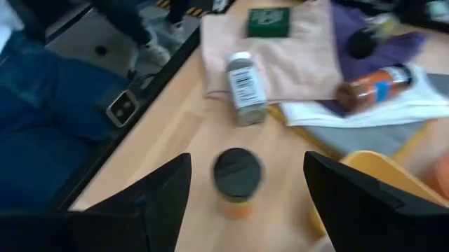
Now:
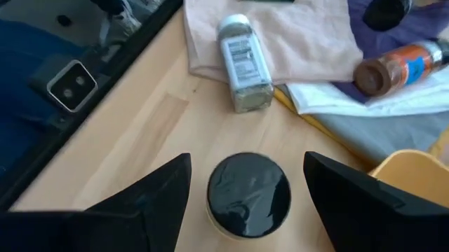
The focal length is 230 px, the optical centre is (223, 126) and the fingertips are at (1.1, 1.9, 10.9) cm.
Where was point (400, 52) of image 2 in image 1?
[368, 77]
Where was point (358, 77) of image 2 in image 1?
[338, 96]
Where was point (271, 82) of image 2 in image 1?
[266, 102]
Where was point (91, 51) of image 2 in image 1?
[134, 82]
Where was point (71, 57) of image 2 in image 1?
[122, 88]
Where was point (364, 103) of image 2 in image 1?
[343, 117]
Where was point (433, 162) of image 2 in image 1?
[386, 160]
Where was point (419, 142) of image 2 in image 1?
[386, 147]
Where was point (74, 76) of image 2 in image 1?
[123, 101]
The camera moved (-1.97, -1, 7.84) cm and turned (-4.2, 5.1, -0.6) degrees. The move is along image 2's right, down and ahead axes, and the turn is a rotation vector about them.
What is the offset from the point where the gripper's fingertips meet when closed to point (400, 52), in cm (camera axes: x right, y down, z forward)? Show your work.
Same point in image 1: (368, 77)
Lens distortion: small
Without the rotation = (368, 77) rotated by (4.2, -5.1, 0.6) degrees = (344, 63)
Disparity in x = 344 - 400 = -56 px
Pixels from centre = 344 - 223 = 121 px
Depth = (focal length × move right - pixels from centre × move ahead) / disparity = (230 × (-1.97) - 121 × 7.84) / (-56) = (-453.1 - 948.64) / (-56) = -1401.74 / (-56) = 25.0 cm
Right of the camera ≈ 19.5 cm
Down from the camera ≈ -8.2 cm
From the fingertips = (right, down, depth) - fingertips = (19.5, -8.2, 25.0) - (1.1, 1.9, 10.9) = (18.4, -10.1, 14.1) cm
Between the fingers? no
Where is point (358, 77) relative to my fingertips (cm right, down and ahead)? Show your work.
Same point in image 1: (338, 96)
Lens distortion: small
Without the rotation = (338, 96) rotated by (4.2, -5.1, 0.6) degrees = (315, 81)
Disparity in x = 315 - 358 = -43 px
Pixels from centre = 315 - 223 = 92 px
Depth = (focal length × move right - pixels from centre × move ahead) / disparity = (230 × (-1.97) - 92 × 7.84) / (-43) = (-453.1 - 721.28) / (-43) = -1174.38 / (-43) = 27.3 cm
Right of the camera ≈ 16.2 cm
Down from the camera ≈ -5.9 cm
From the fingertips = (right, down, depth) - fingertips = (16.2, -5.9, 27.3) - (1.1, 1.9, 10.9) = (15.1, -7.8, 16.4) cm
Between the fingers? no
